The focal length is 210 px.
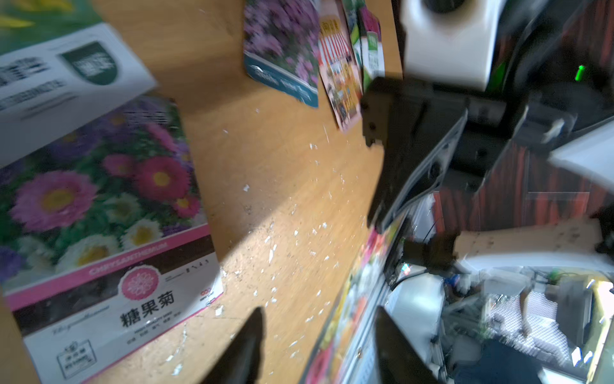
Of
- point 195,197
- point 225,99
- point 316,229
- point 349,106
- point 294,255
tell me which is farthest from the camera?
point 349,106

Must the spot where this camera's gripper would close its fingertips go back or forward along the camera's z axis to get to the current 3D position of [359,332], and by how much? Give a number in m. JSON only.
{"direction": "back", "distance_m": 0.020}

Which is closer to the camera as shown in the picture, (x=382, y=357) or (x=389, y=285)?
(x=382, y=357)

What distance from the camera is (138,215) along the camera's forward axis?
0.166 meters

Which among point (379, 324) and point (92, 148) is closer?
point (379, 324)

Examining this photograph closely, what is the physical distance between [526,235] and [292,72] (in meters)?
0.456

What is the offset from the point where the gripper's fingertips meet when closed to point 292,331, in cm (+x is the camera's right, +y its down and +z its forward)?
(-2.9, 12.6, 19.9)

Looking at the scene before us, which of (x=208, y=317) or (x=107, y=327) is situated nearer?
(x=107, y=327)

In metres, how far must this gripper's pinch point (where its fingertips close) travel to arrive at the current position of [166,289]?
0.153

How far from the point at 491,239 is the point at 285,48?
18.64 inches

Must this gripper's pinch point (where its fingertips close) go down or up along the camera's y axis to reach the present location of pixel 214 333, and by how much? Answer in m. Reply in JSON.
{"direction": "down", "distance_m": 0.078}

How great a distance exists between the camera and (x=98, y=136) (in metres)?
0.149

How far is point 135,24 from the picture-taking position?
163mm

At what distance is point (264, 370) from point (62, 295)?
212 millimetres

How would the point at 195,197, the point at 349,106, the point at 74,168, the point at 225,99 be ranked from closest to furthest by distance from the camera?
the point at 74,168
the point at 195,197
the point at 225,99
the point at 349,106

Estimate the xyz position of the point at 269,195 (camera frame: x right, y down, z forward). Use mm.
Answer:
(-54, 2, 261)

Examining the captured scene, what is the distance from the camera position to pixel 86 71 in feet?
0.473

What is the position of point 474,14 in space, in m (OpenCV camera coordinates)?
(0.064, -0.067, 0.085)

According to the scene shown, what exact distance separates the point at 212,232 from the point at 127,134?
3.94 inches

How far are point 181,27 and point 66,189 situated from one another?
0.148 metres

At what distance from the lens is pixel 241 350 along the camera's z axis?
0.068 meters

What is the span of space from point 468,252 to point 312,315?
0.341 metres

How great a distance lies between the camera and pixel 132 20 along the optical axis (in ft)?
0.531

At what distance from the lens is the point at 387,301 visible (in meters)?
0.527

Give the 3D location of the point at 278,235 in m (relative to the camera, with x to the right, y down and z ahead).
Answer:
(-0.045, 0.050, 0.272)

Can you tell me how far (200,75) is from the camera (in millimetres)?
200

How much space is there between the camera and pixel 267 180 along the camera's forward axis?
260 mm
